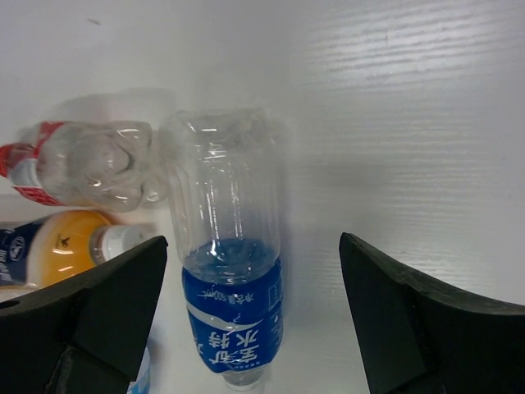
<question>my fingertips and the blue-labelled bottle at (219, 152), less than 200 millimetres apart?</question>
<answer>Yep</answer>
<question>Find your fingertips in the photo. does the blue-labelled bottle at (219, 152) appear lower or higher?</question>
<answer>Higher</answer>
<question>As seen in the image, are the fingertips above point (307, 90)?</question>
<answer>Nope</answer>
